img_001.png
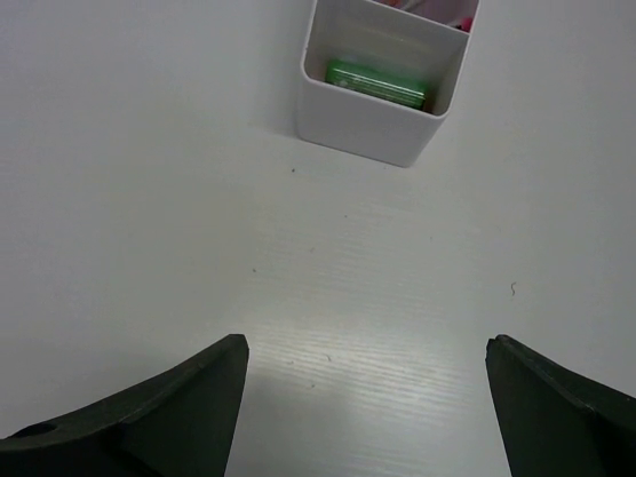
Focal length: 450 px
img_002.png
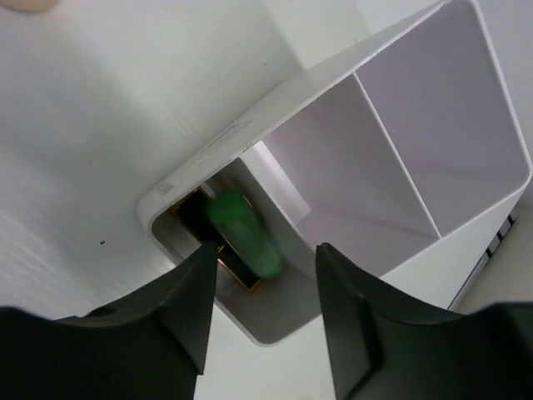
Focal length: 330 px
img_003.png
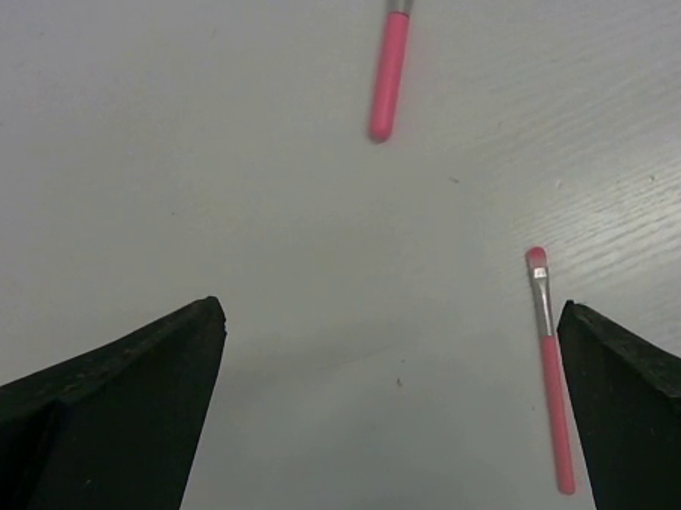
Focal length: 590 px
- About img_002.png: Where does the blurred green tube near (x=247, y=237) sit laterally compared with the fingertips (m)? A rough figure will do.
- Left by 0.01 m.
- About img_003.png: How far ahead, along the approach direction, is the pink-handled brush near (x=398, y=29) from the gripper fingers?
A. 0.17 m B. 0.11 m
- A
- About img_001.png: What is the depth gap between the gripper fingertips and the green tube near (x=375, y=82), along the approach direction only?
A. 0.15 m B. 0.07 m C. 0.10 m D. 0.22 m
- D
